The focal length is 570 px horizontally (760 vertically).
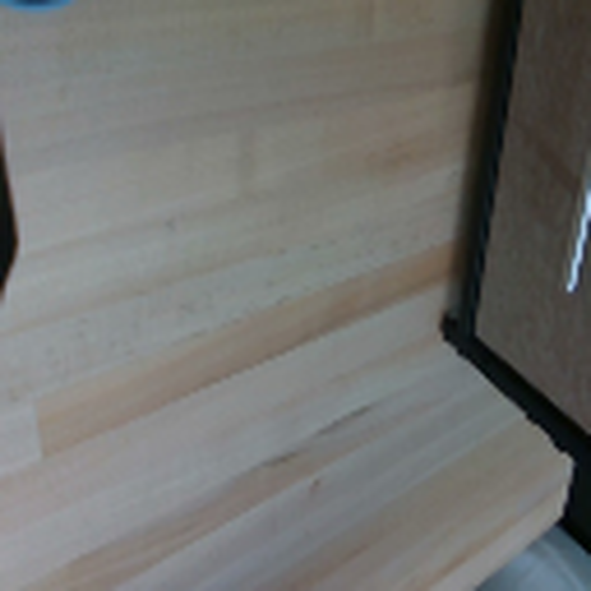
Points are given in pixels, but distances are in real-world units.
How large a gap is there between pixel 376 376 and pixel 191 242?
0.226 meters

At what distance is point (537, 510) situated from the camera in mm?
801

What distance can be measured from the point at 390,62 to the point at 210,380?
0.237m

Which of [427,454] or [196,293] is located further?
[427,454]

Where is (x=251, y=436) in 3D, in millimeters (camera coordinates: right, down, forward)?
(-38, 91, 487)

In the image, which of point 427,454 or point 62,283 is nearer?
point 62,283

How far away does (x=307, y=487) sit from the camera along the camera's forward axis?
21.32 inches

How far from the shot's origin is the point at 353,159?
0.462 m

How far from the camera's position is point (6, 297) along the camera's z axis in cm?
35.3

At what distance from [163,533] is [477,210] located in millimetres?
347

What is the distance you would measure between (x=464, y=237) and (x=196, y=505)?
0.313 m

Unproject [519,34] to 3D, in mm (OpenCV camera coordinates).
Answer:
(182, -159, 471)

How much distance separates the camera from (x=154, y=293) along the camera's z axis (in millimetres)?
403

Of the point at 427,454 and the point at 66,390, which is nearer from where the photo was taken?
the point at 66,390

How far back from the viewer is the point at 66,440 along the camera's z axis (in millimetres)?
400

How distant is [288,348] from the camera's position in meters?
0.482

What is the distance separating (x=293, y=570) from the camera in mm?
564
